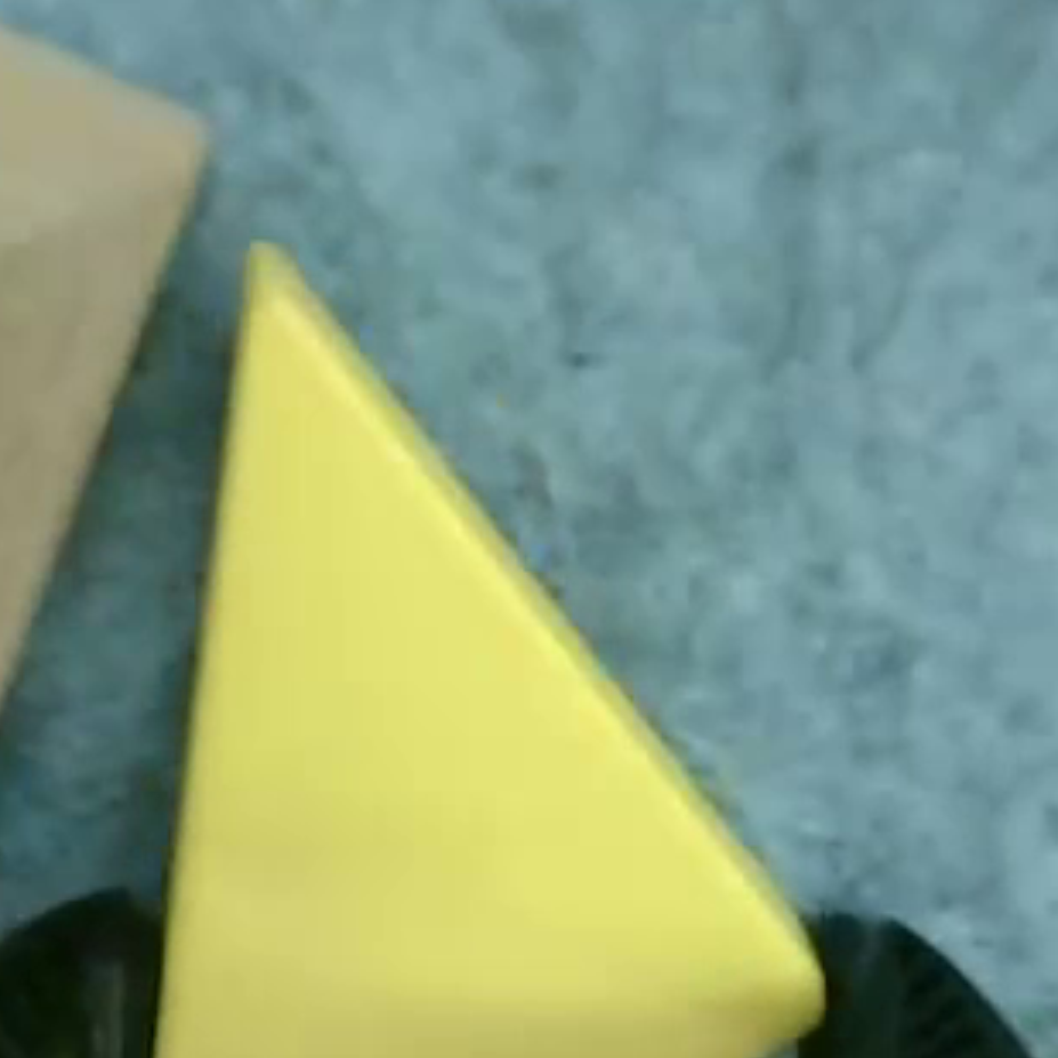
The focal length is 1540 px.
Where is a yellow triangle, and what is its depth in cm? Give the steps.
Location: (477, 936)
Opposite edges: (183, 820), (771, 890)
Span in pixels = sqrt((771 - 183)^2 + (890 - 820)^2) = 592 px
True span ≈ 3.9 cm
Distance from the camera = focal length * true span / span in pixels = 1540 * 3.9 / 592 = 10.1 cm
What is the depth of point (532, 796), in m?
0.097
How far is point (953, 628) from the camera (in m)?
0.103
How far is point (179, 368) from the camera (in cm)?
9.7
